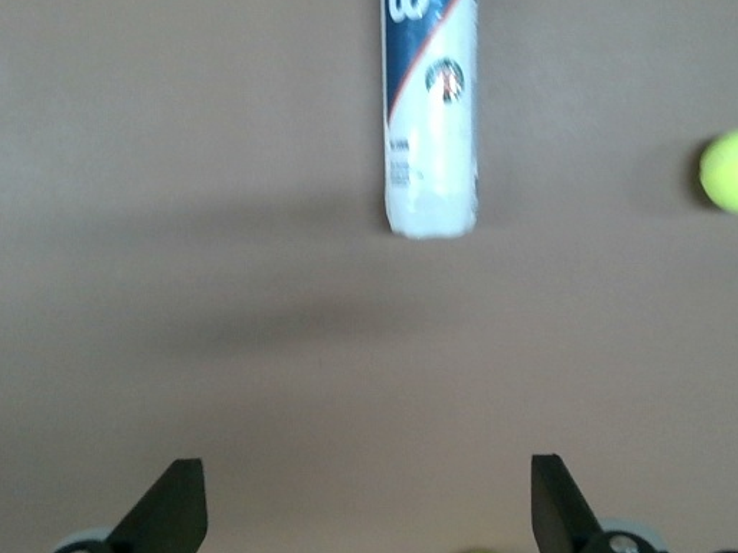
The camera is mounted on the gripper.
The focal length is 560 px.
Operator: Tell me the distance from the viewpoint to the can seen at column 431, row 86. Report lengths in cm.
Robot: 38.9 centimetres
